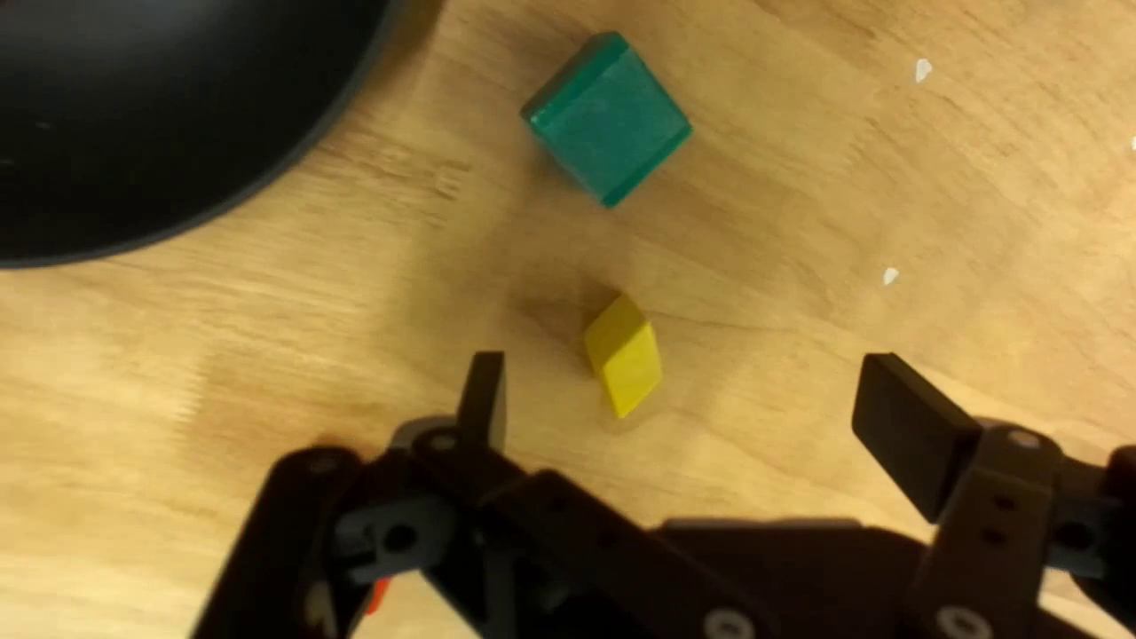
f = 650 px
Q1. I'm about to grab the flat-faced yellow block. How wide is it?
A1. 2.2 cm

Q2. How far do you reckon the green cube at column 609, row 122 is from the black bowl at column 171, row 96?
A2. 11.1 cm

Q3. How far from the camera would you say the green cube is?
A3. 17.4 cm

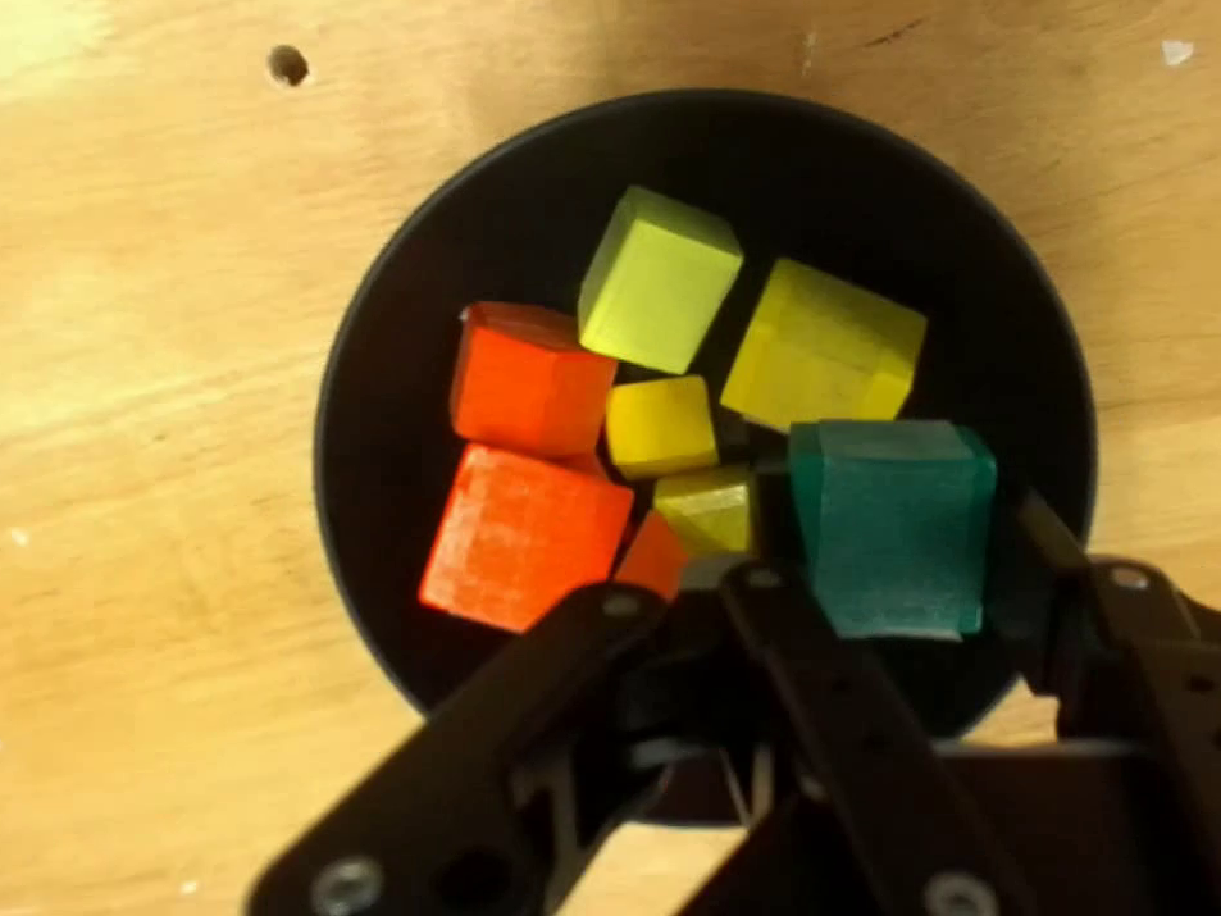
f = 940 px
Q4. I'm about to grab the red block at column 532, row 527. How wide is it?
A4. 3.9 cm

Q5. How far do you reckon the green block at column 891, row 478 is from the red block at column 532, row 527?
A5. 9.2 cm

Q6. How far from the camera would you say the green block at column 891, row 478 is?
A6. 15.7 cm

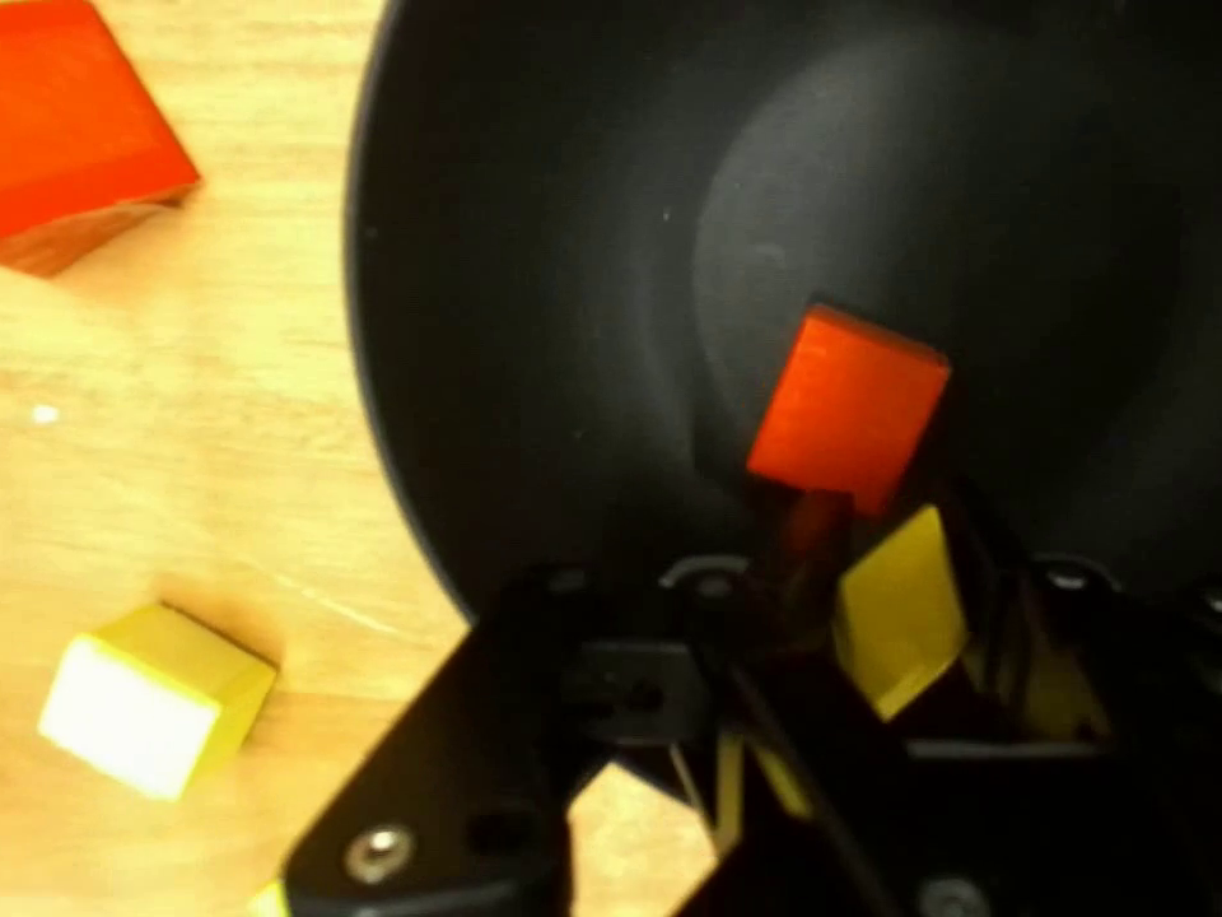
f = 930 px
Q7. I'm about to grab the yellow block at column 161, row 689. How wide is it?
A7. 4.3 cm

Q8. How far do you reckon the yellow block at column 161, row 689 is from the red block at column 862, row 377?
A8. 16.1 cm

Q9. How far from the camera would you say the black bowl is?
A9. 17.1 cm

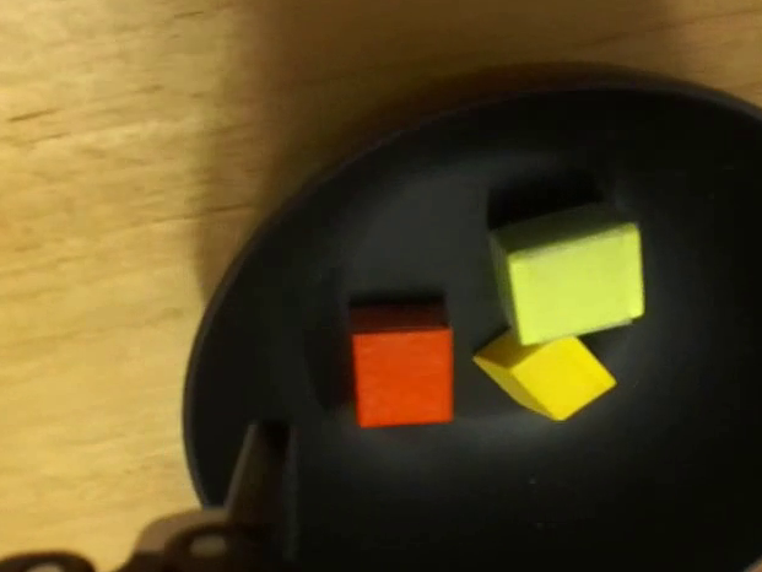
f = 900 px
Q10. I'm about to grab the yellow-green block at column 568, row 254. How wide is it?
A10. 3.7 cm

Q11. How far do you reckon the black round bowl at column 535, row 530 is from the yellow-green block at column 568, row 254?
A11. 9.9 cm

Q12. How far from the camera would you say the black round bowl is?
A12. 28.6 cm

